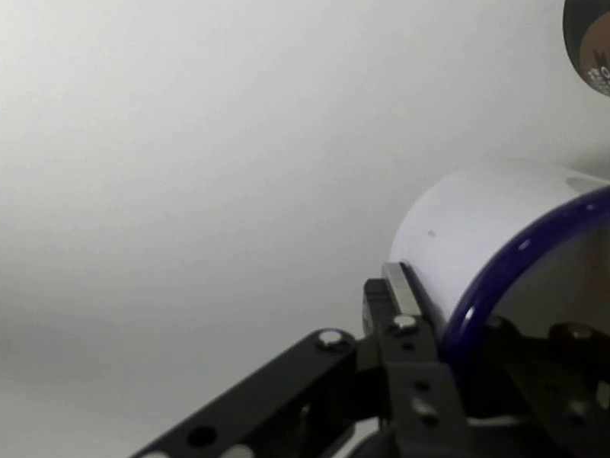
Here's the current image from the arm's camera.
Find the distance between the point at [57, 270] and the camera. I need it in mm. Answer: 268 millimeters.
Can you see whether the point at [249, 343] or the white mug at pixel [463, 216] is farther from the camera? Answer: The point at [249, 343].
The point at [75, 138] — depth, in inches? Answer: 9.6 inches.
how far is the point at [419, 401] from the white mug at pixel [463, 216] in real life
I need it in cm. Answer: 7.0 centimeters.
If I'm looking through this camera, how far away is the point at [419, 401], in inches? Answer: 3.7 inches.
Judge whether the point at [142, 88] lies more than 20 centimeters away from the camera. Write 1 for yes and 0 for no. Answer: 1
